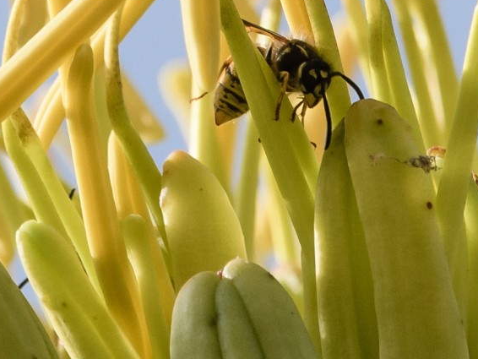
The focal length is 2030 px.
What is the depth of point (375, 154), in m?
0.18
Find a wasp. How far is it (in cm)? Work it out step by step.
Location: (286, 71)
Edges: (217, 84), (349, 78)
Apparent span = √((349 − 217)² + (84 − 78)²) = 132 px
Actual span ≈ 1.3 cm
Distance = focal length × actual span ÷ apparent span = 2030 × 1.3 ÷ 132 = 20.0 cm
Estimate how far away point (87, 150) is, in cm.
19.8
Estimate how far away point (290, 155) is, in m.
0.19
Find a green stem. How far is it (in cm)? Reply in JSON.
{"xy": [473, 95], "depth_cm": 19.3}
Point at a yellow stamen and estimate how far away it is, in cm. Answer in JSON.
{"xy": [15, 78], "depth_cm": 18.3}
